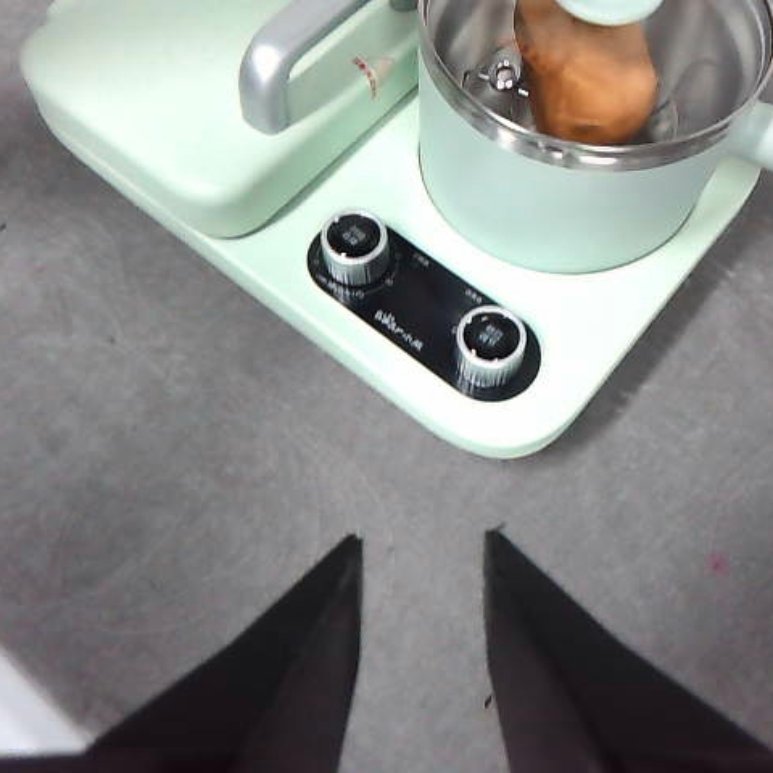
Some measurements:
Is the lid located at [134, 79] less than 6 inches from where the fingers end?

no

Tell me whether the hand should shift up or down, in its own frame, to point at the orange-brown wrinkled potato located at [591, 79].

up

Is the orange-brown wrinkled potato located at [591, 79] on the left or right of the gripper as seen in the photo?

right

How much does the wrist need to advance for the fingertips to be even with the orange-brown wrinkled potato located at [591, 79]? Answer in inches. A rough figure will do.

10

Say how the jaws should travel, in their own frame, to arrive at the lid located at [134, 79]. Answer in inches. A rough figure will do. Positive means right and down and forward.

[-6, -3, 12]

